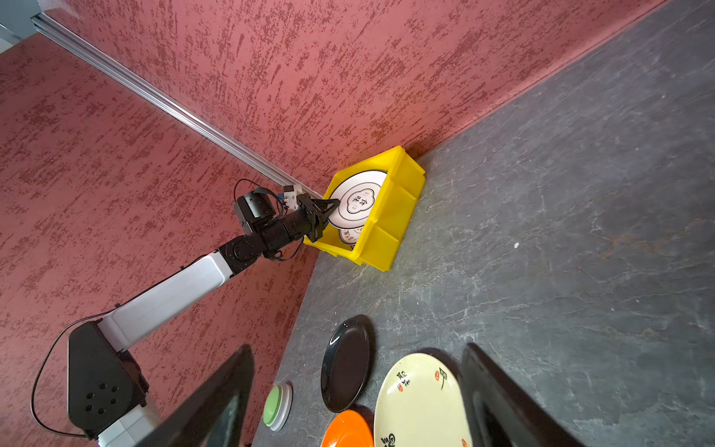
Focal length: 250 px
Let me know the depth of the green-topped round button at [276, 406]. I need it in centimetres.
Looks like 57.4 centimetres.
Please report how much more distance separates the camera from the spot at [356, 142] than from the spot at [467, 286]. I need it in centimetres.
By about 34.5 centimetres.
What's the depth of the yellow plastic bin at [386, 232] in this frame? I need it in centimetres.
Its depth is about 50.3 centimetres.
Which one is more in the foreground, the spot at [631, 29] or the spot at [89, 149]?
The spot at [631, 29] is closer.
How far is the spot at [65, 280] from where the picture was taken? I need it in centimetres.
Roughly 57.6 centimetres.
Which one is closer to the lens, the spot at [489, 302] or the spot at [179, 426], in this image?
Closer: the spot at [179, 426]
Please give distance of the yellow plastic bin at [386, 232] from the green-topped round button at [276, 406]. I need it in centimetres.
Looks like 45.4 centimetres.
